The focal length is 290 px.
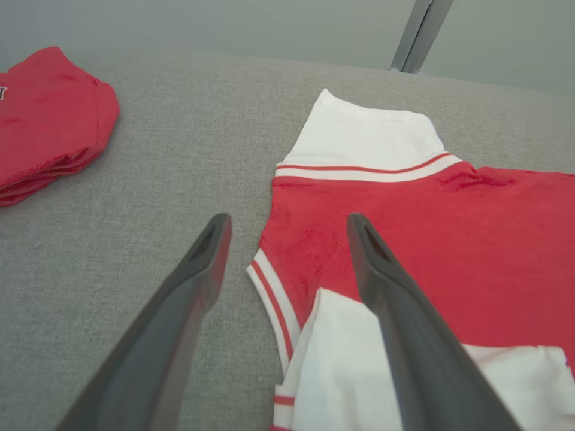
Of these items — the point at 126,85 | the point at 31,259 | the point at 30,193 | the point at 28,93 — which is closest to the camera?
the point at 31,259

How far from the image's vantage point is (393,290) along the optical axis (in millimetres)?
76

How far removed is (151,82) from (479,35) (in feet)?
2.243

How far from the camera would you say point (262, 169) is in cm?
23.5

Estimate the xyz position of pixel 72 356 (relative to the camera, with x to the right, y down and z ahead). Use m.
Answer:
(-0.116, 0.076, 0.150)

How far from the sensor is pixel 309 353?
0.151m

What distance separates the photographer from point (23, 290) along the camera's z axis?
0.163 meters

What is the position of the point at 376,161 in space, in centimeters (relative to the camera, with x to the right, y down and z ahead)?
(7.5, -4.6, 24.9)

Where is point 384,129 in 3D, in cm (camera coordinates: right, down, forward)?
(9.2, -8.3, 27.7)

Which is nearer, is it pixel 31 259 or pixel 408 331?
pixel 408 331

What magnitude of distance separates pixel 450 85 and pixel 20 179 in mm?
465

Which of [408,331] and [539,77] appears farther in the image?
[539,77]

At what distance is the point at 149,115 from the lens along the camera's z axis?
26.1 cm

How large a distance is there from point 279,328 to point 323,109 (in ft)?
0.696

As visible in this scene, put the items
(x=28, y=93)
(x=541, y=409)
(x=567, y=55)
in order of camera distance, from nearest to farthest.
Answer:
(x=541, y=409), (x=28, y=93), (x=567, y=55)

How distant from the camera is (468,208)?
23.3 centimetres

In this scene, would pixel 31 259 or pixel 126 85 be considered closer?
pixel 31 259

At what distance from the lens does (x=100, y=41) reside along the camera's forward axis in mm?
591

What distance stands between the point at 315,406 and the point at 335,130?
21.6 centimetres

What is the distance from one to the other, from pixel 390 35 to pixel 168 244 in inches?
25.91

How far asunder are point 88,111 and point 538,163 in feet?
1.378

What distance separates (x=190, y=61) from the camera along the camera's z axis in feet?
1.094

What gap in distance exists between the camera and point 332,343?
0.154 m
